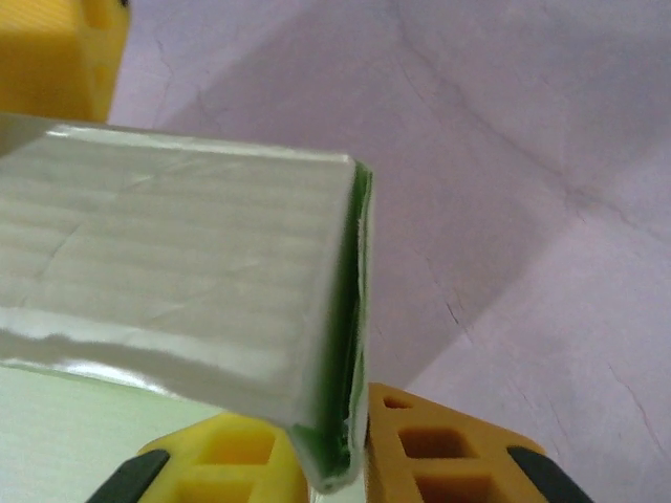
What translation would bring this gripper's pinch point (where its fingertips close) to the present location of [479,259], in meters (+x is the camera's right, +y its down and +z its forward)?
(0.055, -0.033, 0.064)

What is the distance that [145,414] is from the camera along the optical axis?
0.14 metres

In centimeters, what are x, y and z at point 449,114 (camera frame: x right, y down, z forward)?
(5.3, -6.2, 18.4)

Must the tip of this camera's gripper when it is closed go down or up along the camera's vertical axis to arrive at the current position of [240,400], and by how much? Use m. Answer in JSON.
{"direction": "up", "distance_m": 0.018}

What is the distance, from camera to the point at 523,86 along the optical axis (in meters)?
0.19

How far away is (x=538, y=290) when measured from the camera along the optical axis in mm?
151

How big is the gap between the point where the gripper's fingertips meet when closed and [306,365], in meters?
0.05

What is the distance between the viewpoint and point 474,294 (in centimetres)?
15.2

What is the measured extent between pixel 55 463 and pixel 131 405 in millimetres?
30

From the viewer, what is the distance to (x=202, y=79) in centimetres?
20.0

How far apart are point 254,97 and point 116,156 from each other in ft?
0.47

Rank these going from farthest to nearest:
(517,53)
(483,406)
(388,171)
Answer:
(517,53) → (388,171) → (483,406)

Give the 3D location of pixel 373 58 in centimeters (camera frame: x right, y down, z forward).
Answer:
(2.1, -9.5, 19.9)

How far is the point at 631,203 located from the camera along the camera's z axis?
0.16 metres

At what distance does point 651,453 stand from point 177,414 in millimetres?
155

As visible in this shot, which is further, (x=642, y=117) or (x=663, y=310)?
(x=642, y=117)

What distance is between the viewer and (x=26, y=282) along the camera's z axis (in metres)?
0.06

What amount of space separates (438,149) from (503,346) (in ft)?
0.28

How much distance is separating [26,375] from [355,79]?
0.18 meters

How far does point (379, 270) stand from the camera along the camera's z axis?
15.7 cm

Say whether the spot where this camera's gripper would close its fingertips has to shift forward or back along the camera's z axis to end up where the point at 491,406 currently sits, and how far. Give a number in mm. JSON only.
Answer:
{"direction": "forward", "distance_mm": 44}

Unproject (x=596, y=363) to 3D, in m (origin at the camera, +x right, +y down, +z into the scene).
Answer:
(0.091, 0.038, 0.140)

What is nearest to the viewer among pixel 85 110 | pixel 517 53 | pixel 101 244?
pixel 101 244

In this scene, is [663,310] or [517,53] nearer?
[663,310]

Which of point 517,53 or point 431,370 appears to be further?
point 517,53

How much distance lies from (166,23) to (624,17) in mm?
232

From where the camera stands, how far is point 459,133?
0.18 m
